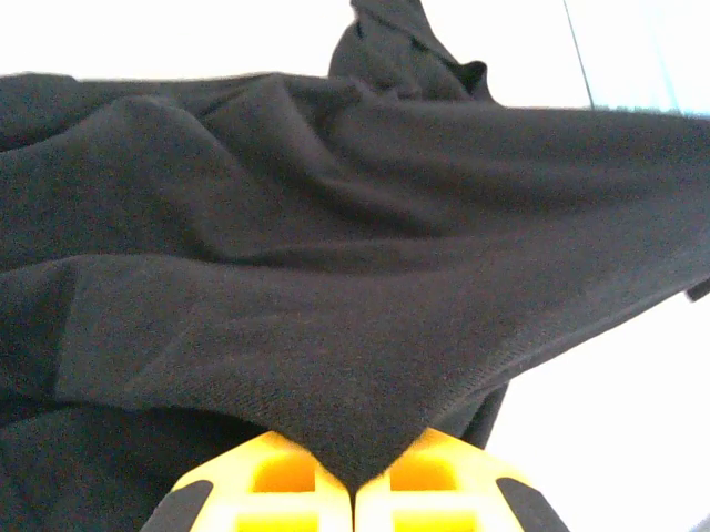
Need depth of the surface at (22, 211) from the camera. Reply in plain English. In this image, the depth of the surface at (22, 211) is roughly 21.8cm.
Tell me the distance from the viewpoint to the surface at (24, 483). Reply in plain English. The camera sees the surface at (24, 483) at a depth of 17.4cm.
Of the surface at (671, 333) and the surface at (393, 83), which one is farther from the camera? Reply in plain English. Measured from the camera, the farther of the surface at (393, 83) and the surface at (671, 333) is the surface at (671, 333).
